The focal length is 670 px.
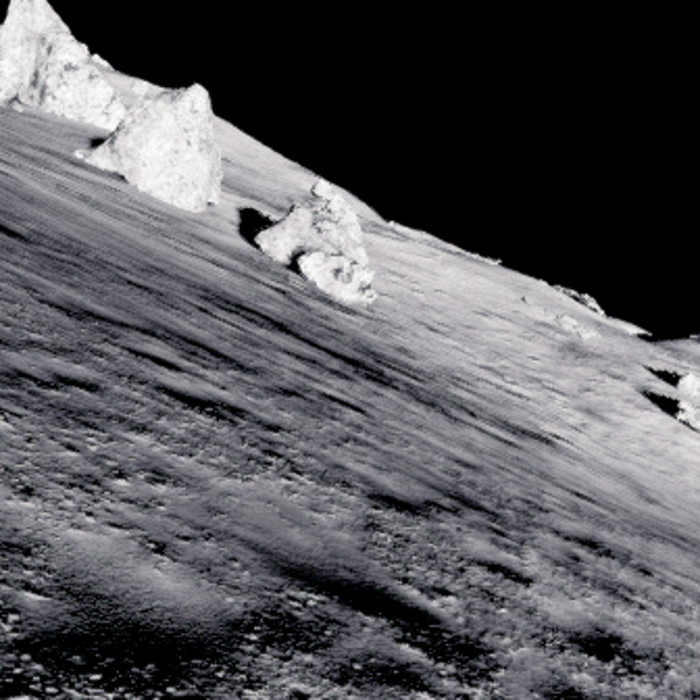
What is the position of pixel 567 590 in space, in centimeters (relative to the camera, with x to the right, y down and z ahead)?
(209, 233, 616)

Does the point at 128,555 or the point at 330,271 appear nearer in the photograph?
the point at 128,555

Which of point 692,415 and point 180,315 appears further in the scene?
point 692,415

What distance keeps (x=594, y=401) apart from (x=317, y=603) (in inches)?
1268

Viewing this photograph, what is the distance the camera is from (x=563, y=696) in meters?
3.79

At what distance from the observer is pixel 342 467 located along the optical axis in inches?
259

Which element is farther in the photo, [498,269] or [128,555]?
[498,269]

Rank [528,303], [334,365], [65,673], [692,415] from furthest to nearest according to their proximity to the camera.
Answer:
[528,303], [692,415], [334,365], [65,673]

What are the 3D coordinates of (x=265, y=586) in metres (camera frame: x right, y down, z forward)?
(-0.45, 1.26, 3.35)

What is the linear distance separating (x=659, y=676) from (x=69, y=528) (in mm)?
4671

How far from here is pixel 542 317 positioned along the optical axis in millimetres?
46000

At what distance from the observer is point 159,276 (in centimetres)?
1368

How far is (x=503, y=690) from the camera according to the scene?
3.49 m

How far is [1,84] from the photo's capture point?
41911mm

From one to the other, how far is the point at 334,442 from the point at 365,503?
1708mm

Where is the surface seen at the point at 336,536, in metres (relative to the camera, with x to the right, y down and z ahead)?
(-0.10, 1.35, 4.61)

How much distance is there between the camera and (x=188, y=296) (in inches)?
511

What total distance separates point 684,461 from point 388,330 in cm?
1585

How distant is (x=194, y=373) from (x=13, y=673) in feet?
18.0

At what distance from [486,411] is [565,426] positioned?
828cm

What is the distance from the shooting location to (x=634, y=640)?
5.63 m

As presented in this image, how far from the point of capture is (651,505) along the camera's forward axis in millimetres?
17698

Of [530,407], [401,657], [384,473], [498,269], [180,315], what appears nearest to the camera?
[401,657]
